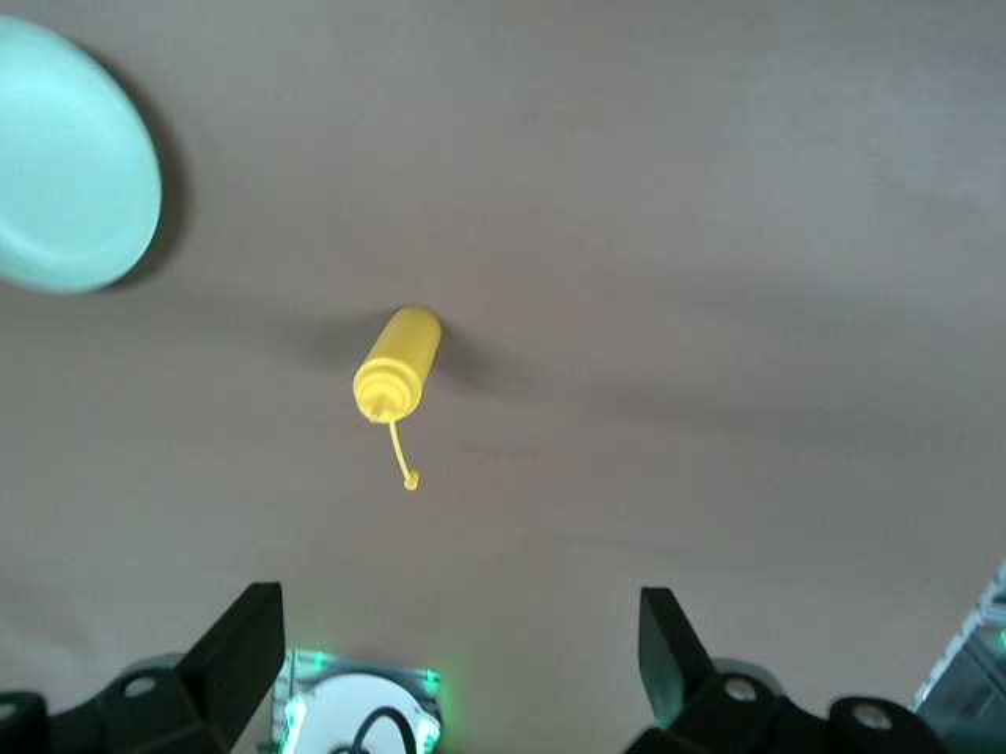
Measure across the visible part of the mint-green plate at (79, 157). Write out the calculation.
Physical size ≈ 18.7 cm
Edges: (80, 51), (80, 291)
Apparent size = 291 - 51 = 240 px
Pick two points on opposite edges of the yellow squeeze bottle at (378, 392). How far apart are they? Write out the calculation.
Physical size ≈ 4.5 cm
Edges: (354, 388), (419, 399)
Apparent size = √((419 - 354)² + (399 - 388)²) = 66 px
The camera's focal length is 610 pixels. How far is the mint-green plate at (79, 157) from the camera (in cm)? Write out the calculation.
Distance from the camera = focal length · physical size / apparent size = 610 · 18.7 / 240 = 47.5 cm
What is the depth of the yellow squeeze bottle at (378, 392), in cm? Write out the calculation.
Distance from the camera = focal length · physical size / apparent size = 610 · 4.5 / 66 = 41.6 cm
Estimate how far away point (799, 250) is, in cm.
51.4
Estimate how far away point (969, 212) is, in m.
0.499
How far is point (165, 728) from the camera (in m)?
0.095
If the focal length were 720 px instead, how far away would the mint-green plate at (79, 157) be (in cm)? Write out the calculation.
Distance from the camera = focal length · physical size / apparent size = 720 · 18.7 / 240 = 56.1 cm
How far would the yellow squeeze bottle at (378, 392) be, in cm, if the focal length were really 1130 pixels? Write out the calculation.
Distance from the camera = focal length · physical size / apparent size = 1130 · 4.5 / 66 = 77.0 cm
